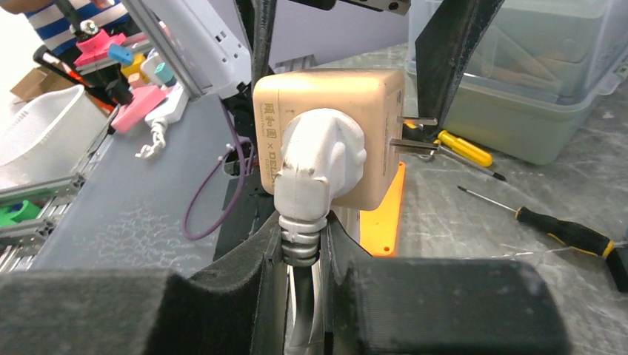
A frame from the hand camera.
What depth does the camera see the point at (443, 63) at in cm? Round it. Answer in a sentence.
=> I'd say 17 centimeters.
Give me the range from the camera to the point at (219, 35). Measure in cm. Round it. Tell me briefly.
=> Approximately 41 centimeters.
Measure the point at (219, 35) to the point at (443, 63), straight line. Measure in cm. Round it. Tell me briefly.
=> Around 33 centimeters.
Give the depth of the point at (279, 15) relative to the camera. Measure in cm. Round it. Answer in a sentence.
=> Its depth is about 68 centimeters.
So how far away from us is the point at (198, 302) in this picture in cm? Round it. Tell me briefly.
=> Looks like 4 centimeters.
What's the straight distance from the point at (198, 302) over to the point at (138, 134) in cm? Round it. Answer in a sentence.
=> My estimate is 85 centimeters.
